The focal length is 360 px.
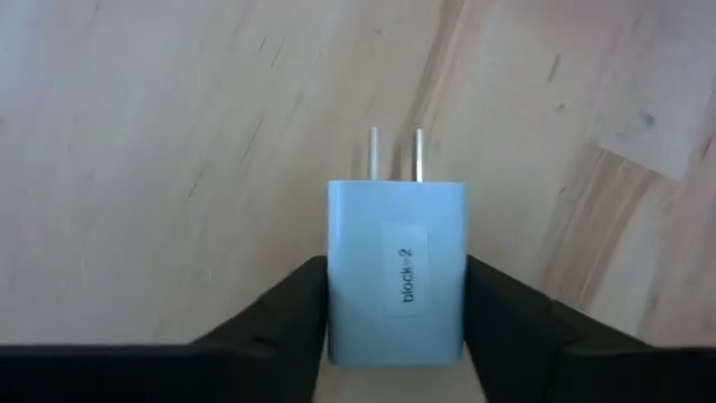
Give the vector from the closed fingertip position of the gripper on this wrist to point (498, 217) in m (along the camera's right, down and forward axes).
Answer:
(0.032, -0.015, 0.001)

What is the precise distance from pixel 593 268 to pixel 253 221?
0.350 feet

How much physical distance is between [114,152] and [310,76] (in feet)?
0.185

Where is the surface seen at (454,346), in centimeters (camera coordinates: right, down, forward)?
(2.3, 3.4, 8.8)

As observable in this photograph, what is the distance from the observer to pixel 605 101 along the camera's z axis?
0.377 ft

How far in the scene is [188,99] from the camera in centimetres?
9.8

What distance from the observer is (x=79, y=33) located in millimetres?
94

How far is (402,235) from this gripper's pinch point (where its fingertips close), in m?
0.025

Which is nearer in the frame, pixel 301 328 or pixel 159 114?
pixel 301 328

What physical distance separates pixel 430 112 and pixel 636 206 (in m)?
0.075

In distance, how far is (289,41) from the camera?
101 mm

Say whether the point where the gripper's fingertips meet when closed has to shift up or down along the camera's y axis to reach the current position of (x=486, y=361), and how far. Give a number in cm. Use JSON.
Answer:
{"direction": "down", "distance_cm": 1.7}

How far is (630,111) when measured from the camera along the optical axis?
11.6 cm

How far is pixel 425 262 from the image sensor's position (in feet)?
0.286

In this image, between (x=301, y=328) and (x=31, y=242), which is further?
(x=31, y=242)

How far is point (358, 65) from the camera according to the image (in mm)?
104

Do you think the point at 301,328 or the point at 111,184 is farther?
the point at 111,184

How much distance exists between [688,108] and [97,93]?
0.180 meters

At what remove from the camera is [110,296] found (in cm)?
9.6

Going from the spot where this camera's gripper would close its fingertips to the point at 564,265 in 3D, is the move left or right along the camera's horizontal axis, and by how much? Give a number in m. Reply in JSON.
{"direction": "right", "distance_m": 0.054}

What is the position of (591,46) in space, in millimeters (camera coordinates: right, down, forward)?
(73, -50, 114)

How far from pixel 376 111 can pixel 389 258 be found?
0.044 metres

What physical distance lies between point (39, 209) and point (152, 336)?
44 mm

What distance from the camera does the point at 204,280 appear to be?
0.099 meters

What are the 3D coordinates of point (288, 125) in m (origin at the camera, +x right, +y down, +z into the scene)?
(-0.021, -0.022, 0.102)
